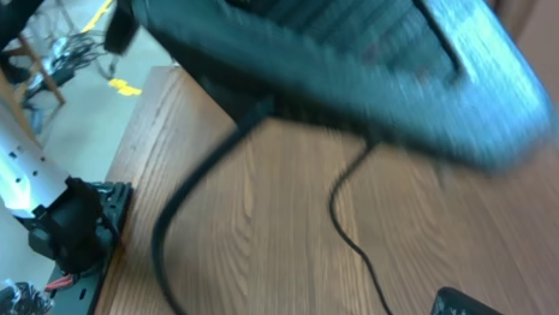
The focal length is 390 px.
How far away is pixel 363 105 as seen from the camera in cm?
7.7

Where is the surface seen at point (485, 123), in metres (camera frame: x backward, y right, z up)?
(-0.072, 0.036, 0.006)

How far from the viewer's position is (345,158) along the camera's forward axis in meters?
0.723

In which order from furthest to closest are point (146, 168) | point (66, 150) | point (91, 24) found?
point (91, 24) → point (66, 150) → point (146, 168)

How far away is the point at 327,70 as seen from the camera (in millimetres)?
78

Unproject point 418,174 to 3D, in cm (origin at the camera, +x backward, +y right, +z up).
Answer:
(-69.8, 23.8, -3.0)

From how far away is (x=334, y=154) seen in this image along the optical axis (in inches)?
28.66

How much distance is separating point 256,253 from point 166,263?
0.133 meters

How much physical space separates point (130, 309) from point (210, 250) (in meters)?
0.136

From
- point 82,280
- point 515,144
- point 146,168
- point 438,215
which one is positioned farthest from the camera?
point 146,168

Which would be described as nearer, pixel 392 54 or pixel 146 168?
pixel 392 54

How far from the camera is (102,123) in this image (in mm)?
2092

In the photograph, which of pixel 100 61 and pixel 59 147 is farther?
pixel 100 61

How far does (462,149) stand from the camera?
0.072 meters

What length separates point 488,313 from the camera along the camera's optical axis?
81 mm

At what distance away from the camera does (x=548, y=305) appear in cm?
53.1

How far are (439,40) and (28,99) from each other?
2.663m

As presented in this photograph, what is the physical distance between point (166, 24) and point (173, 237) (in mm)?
542

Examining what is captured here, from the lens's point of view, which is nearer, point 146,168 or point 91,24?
point 146,168

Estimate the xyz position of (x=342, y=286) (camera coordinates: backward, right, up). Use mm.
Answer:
(-538, 83, -176)

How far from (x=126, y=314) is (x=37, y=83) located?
223.7 cm

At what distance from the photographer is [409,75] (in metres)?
0.076

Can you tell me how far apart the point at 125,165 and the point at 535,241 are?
2.213 ft
